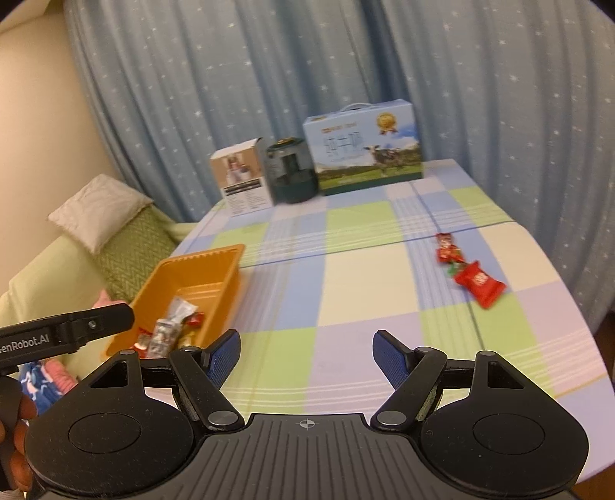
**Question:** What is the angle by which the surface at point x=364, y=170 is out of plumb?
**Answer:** 4°

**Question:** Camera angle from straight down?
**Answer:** 57°

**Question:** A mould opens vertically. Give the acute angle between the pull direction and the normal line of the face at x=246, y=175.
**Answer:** 87°

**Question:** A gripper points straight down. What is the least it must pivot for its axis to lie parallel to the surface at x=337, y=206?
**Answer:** 90°

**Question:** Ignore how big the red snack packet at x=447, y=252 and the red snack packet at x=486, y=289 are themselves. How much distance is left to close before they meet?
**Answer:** 3.9 centimetres

